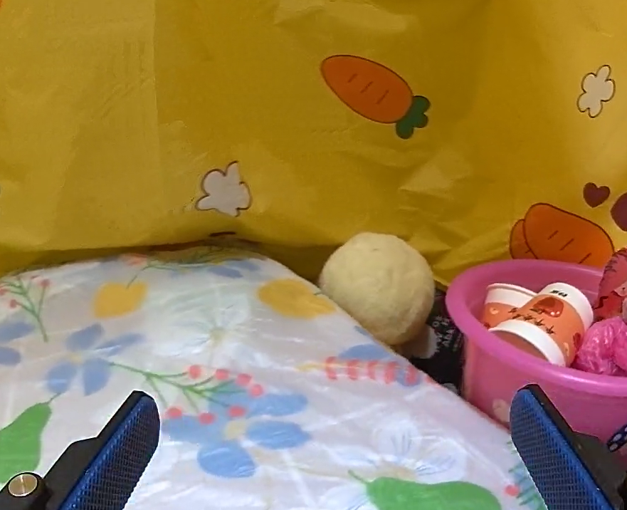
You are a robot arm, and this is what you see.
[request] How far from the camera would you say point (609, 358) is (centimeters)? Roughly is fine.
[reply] Approximately 25 centimeters
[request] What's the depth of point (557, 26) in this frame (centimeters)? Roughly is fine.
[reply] Approximately 45 centimeters
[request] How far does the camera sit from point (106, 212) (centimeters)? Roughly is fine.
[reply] Approximately 43 centimeters
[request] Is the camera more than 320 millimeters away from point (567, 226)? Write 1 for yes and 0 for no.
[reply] 1
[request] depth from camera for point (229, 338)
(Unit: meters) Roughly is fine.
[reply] Approximately 0.37 meters
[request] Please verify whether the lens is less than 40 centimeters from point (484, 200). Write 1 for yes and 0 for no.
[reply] 0
